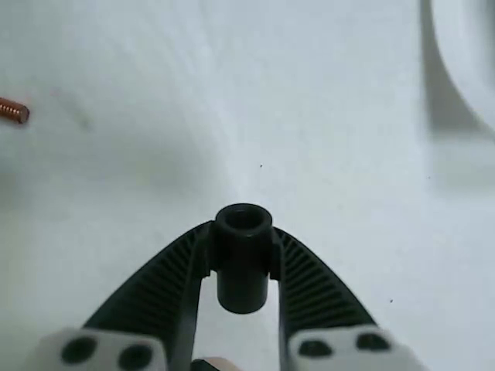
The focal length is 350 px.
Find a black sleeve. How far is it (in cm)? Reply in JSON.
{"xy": [244, 259], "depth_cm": 12.5}
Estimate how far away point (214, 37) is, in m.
0.162
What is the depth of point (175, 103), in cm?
17.1
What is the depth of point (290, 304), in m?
0.091
